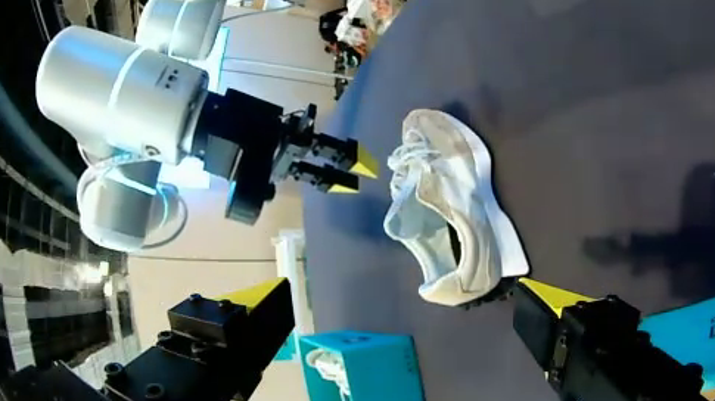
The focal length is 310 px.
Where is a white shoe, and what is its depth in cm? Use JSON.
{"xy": [441, 182], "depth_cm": 35.0}
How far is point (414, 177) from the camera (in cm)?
36.1
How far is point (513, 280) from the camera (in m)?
0.34
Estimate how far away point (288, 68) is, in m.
2.63
